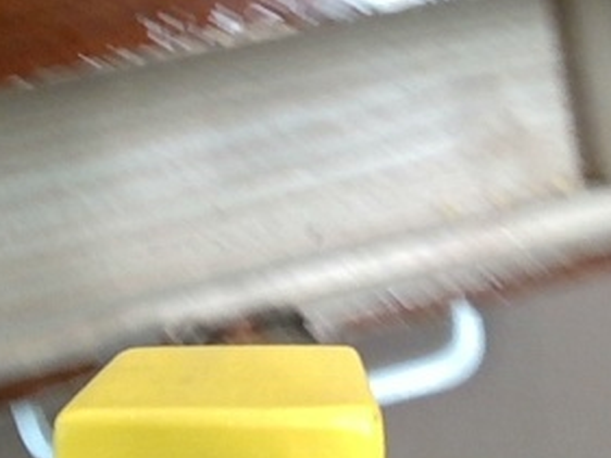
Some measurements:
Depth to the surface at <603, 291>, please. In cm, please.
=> Roughly 47.4 centimeters.
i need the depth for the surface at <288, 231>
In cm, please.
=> 32.9 centimeters from the camera.
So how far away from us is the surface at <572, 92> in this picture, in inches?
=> It's 13.2 inches away.
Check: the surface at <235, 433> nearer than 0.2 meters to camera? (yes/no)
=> Yes.
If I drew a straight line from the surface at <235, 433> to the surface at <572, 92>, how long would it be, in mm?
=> 250 millimeters or so.
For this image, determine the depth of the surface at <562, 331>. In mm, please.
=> It's about 472 millimeters away.
